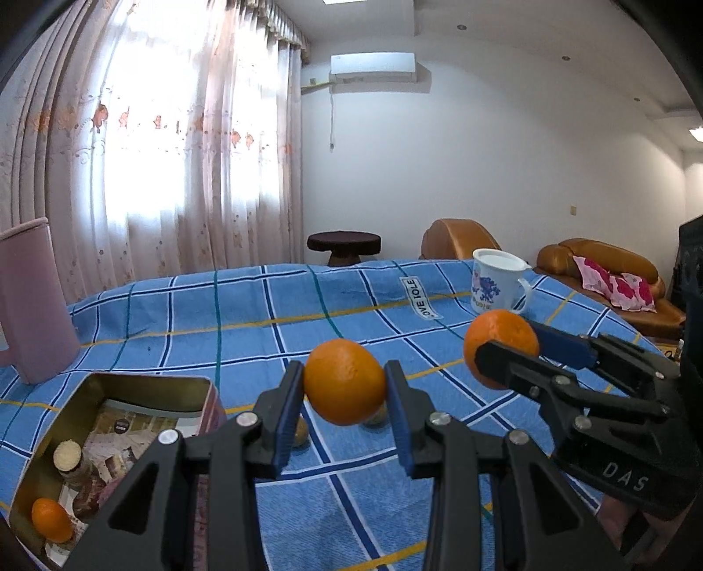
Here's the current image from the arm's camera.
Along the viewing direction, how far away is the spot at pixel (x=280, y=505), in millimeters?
133 mm
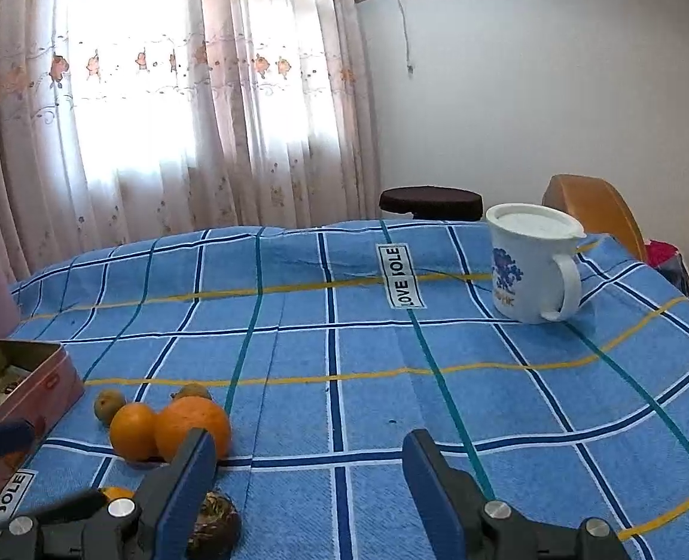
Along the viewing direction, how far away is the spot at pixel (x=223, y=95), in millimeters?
1342 mm
